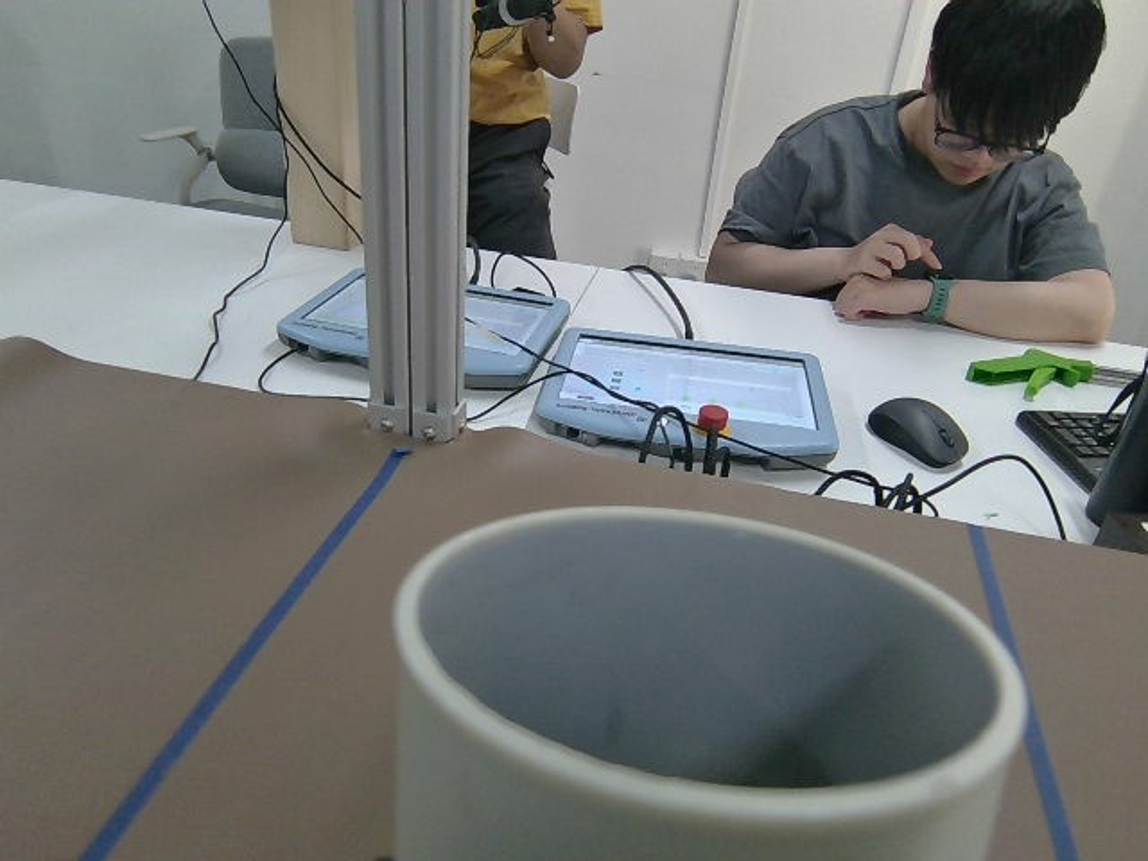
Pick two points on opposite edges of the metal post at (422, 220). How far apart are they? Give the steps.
Actual size ≈ 6.4 cm
Edge pixels: (365, 220), (465, 220)
Size in pixels = 465 − 365 = 100 px
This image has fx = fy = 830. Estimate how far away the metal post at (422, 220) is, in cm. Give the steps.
Distance = focal length × actual size / size in pixels = 830 × 6.4 / 100 = 53.1 cm
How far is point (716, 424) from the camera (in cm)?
78.3
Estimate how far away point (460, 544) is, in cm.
19.3
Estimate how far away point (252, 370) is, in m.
0.902
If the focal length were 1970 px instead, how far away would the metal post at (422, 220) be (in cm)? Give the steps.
Distance = focal length × actual size / size in pixels = 1970 × 6.4 / 100 = 126.1 cm
